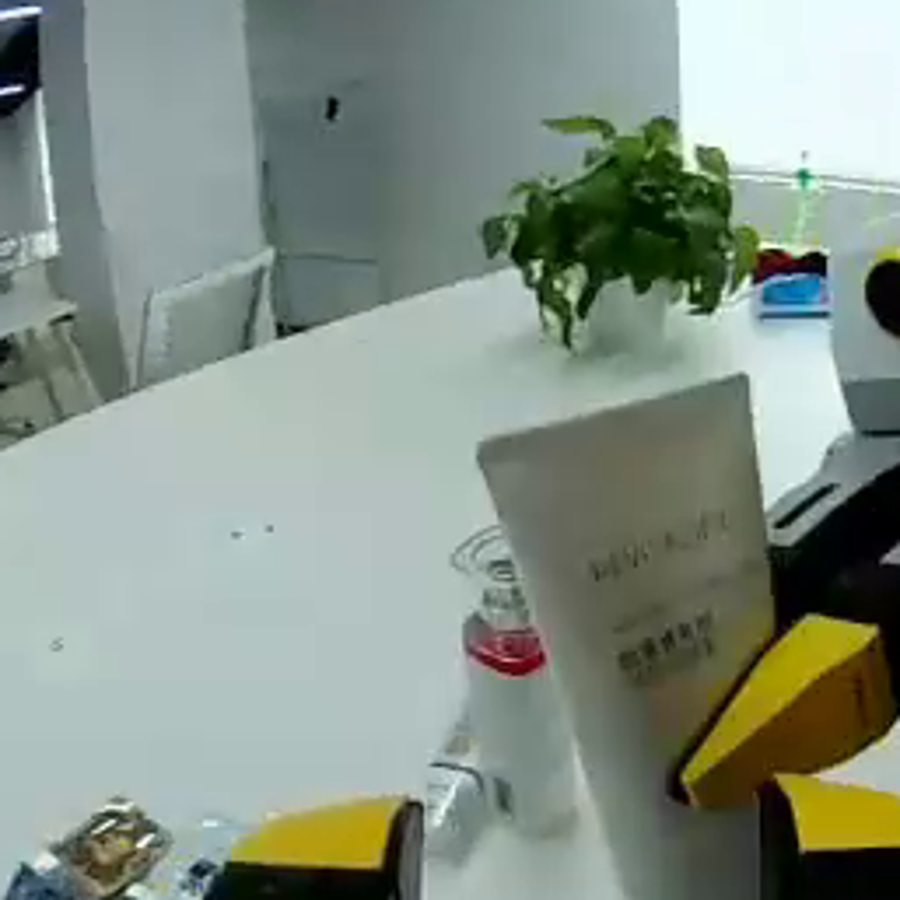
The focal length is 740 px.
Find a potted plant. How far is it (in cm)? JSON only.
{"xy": [635, 225], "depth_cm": 94.0}
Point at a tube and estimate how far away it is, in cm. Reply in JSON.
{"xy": [628, 506], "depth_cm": 13.5}
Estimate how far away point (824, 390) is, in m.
0.90
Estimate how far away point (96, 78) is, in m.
2.09
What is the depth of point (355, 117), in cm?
321.9
